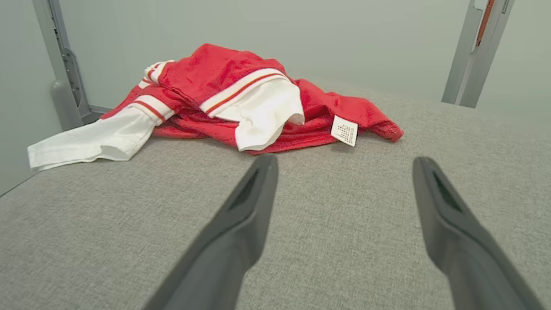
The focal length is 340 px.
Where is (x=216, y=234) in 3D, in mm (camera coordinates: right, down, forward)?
(-12, 18, 79)

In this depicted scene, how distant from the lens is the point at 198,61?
1.278 feet

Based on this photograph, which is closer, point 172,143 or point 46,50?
point 172,143

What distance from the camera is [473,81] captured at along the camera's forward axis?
2.292 ft

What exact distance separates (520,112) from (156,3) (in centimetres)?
91.1

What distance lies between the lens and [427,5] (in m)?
0.657

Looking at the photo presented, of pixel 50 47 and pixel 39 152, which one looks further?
pixel 50 47

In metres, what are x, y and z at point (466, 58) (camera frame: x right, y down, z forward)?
(0.412, -0.210, 0.678)

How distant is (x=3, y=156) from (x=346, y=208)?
0.759 m

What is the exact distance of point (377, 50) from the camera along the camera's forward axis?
74.2 centimetres

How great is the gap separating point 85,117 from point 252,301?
108.6 cm

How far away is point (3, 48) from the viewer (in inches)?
26.91

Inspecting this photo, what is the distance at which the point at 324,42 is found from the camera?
782 millimetres

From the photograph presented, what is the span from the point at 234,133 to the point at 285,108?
5.6cm

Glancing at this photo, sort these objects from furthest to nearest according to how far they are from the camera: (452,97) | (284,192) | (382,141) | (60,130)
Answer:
(60,130)
(452,97)
(382,141)
(284,192)

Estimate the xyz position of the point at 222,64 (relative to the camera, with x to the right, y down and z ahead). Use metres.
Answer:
(-0.055, -0.098, 0.380)

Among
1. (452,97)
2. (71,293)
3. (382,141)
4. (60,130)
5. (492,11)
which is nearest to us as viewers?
(71,293)

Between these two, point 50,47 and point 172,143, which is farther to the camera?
point 50,47

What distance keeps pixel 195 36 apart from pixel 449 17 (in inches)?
24.06

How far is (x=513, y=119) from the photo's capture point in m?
0.413

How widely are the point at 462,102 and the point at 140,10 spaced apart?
834 mm

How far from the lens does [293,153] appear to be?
0.331 m

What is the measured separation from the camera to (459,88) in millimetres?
714
